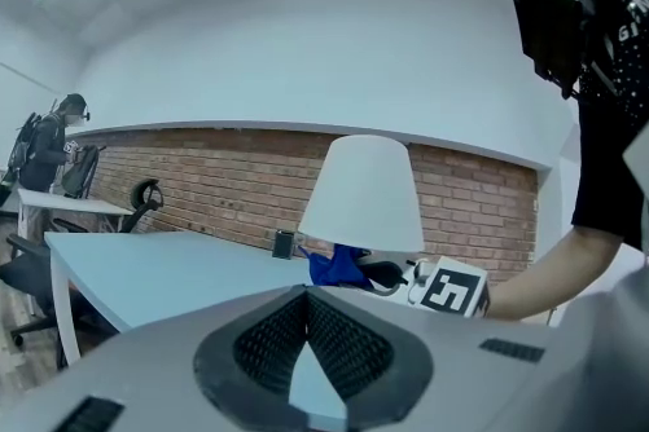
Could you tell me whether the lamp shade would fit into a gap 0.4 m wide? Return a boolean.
True

